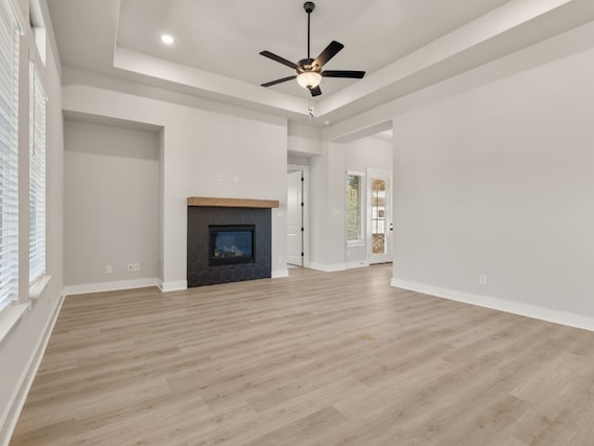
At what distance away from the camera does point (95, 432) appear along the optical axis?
65.2 inches

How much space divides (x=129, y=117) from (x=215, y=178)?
59.8 inches

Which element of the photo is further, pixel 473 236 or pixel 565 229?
pixel 473 236

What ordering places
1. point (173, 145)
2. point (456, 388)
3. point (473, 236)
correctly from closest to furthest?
point (456, 388) < point (473, 236) < point (173, 145)

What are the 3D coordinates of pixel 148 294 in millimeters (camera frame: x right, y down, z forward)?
(-2183, 1043, 4715)

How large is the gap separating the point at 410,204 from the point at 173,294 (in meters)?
3.89

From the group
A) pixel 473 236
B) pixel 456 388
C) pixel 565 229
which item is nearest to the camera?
pixel 456 388

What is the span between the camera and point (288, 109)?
5.82 metres

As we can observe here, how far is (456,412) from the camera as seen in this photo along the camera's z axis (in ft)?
6.11

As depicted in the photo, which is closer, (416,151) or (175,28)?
(175,28)

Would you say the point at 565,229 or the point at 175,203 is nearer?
the point at 565,229

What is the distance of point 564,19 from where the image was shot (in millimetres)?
3205

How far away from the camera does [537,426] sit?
1.74 m

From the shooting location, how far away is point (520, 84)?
12.5ft

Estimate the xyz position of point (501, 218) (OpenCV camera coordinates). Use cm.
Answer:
(253, -5, 399)

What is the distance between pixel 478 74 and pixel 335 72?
202cm

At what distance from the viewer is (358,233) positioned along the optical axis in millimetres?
7594

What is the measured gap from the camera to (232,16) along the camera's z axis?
12.0 ft

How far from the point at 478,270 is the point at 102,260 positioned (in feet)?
17.6

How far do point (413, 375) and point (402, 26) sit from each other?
377 centimetres

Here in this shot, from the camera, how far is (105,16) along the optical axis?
3.21 metres

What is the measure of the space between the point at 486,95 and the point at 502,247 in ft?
6.33

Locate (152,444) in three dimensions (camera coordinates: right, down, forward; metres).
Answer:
(-0.71, 1.08, 1.57)
